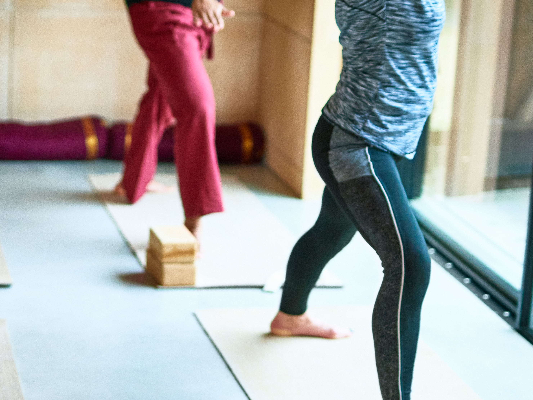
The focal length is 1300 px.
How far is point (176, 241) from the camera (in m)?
4.578
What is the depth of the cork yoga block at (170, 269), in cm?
459.8
